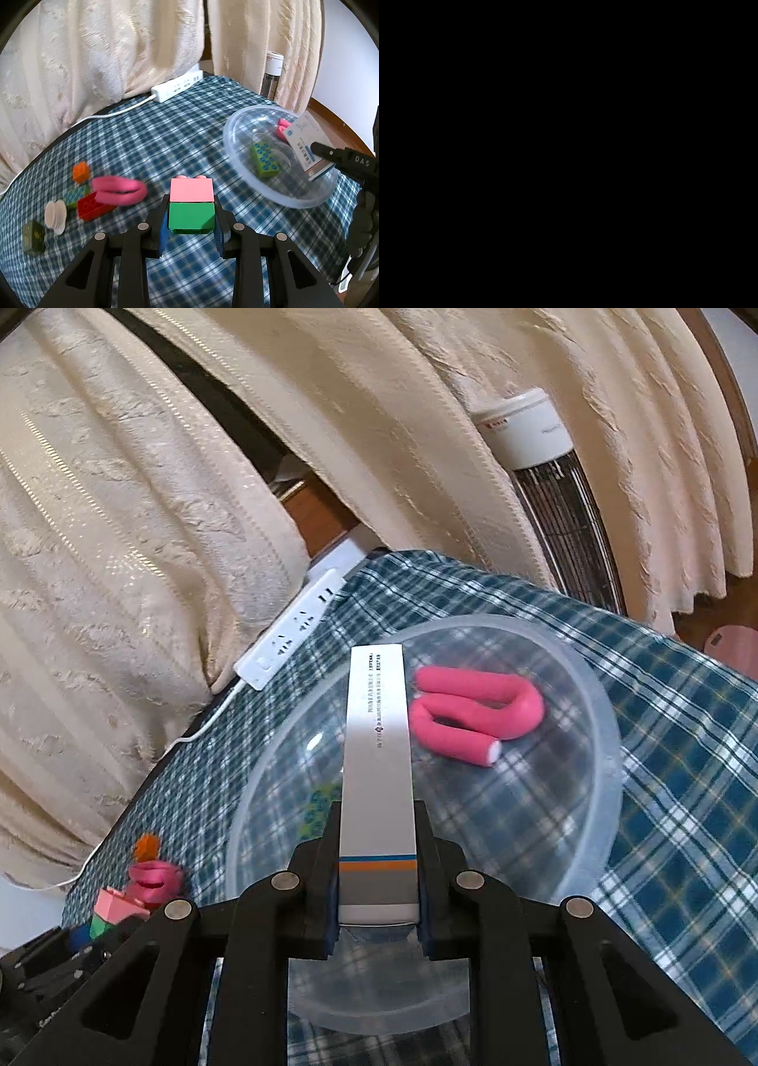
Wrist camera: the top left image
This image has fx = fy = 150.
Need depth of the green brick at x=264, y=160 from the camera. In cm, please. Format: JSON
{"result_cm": 20.3}
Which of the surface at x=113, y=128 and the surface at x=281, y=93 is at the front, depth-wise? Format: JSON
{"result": "surface at x=113, y=128"}
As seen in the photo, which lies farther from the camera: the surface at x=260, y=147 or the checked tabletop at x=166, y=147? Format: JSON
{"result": "checked tabletop at x=166, y=147"}
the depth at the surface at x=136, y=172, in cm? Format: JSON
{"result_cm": 22.8}
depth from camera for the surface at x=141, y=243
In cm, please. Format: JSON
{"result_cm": 6.6}
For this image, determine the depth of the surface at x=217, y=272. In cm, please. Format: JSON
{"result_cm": 13.0}
